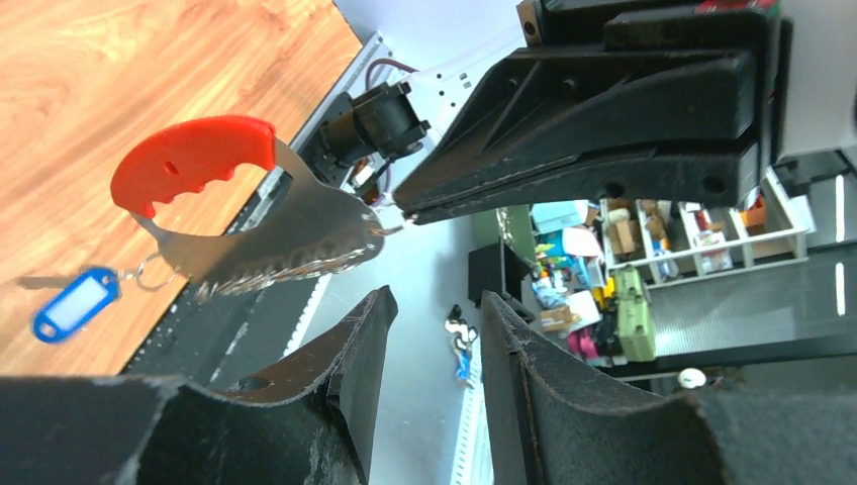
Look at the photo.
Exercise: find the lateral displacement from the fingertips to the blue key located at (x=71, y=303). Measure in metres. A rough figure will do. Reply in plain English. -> Measured sideways from the fingers, the position of the blue key located at (x=71, y=303) is 0.26 m to the left.
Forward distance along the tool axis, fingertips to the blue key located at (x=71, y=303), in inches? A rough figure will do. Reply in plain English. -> Along the gripper's pointing direction, the blue key located at (x=71, y=303) lies ahead of the fingertips by 3 in.
